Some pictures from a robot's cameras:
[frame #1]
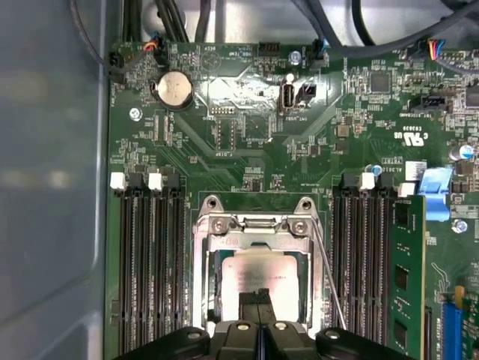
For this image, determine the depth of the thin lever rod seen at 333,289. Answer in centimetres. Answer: 17.3 cm
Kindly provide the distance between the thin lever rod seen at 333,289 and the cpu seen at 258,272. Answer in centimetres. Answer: 4.6 cm
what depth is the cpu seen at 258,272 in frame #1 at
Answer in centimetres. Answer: 16.7 cm
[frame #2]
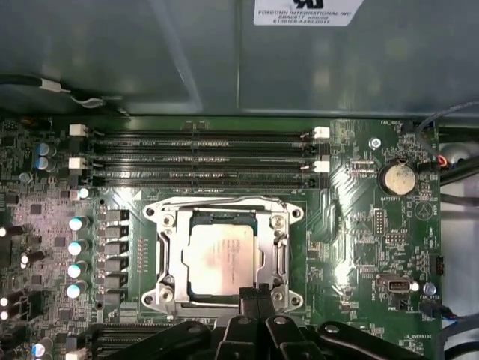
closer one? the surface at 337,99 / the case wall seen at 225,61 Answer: The case wall seen at 225,61
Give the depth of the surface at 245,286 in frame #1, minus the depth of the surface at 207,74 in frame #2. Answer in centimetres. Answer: 3.3 cm
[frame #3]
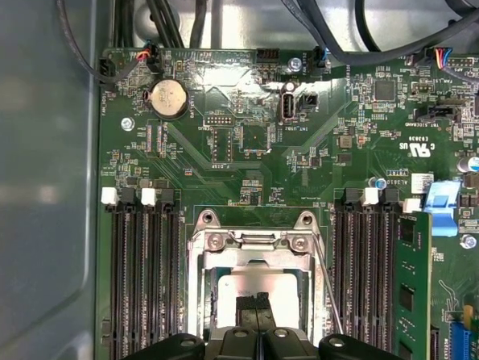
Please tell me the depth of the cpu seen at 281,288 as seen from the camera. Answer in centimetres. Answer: 17.1 cm
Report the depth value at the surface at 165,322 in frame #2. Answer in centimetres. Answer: 18.8 cm
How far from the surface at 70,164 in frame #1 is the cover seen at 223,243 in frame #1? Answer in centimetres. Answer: 8.9 cm
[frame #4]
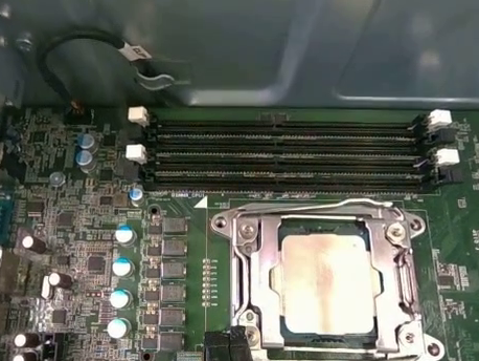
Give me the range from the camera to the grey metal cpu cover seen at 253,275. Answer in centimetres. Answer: 18.7 cm
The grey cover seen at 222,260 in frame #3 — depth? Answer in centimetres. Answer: 17.3 cm
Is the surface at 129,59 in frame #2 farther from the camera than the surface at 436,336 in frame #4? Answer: No
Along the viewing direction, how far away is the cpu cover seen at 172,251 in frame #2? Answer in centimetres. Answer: 18.5 cm
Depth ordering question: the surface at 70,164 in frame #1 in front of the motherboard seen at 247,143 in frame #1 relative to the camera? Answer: Yes
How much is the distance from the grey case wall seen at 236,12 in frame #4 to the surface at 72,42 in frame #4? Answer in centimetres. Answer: 6.8 cm
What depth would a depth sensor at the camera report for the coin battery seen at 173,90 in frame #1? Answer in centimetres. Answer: 17.1 cm
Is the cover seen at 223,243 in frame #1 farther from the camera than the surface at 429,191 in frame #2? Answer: No
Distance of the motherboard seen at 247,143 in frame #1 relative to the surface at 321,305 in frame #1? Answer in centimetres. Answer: 10.5 cm
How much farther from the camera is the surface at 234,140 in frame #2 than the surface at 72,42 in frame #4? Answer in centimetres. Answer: 2.5 cm
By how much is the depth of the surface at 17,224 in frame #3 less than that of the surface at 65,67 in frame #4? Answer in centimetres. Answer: 6.4 cm
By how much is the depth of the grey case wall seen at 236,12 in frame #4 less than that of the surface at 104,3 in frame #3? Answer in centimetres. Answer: 2.4 cm
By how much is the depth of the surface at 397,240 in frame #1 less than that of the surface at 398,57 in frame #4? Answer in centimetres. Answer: 2.5 cm
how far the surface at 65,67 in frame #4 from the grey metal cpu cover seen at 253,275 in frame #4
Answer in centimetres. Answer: 12.6 cm
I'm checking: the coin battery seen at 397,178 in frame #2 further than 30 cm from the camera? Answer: No
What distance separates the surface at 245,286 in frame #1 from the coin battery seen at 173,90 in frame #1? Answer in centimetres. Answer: 11.9 cm
